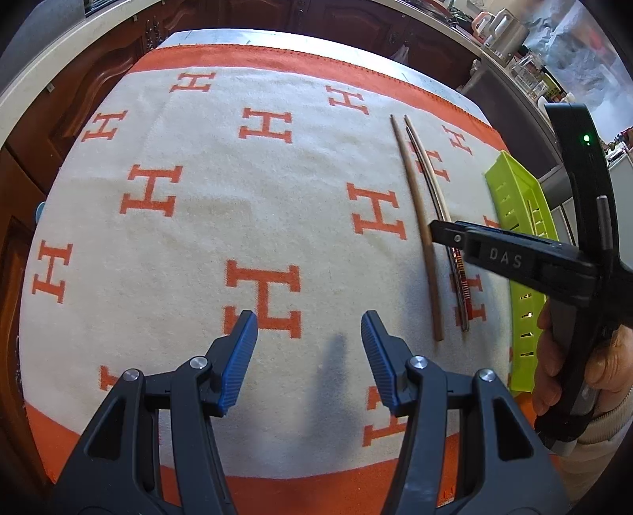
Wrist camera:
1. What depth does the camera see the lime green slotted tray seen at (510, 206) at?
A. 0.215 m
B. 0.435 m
A. 0.215 m
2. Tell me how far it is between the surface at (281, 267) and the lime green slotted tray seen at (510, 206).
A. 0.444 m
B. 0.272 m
B. 0.272 m
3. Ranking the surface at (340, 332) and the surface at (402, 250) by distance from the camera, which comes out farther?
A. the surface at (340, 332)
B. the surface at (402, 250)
B. the surface at (402, 250)
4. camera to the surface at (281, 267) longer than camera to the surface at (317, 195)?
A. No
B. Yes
A. No
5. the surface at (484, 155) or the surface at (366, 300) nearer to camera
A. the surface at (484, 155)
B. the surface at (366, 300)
B. the surface at (366, 300)
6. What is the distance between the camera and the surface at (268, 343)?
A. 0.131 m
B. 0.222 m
A. 0.131 m
